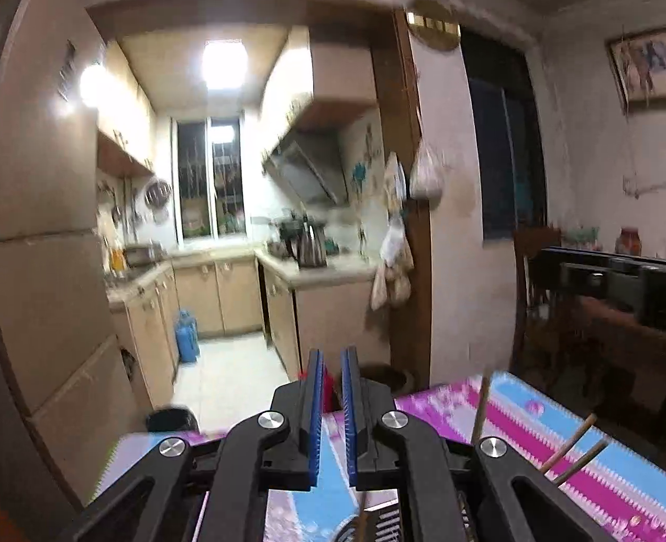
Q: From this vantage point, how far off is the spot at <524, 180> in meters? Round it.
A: Depth: 1.8 meters.
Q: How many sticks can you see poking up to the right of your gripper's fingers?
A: Three sticks
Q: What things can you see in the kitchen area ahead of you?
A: I can see cabinets, a countertop, a range hood, a kettle, a window, a ceiling light and hanging plastic bags.
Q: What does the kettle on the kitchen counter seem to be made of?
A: It seems to be made mostly of shiny metal.
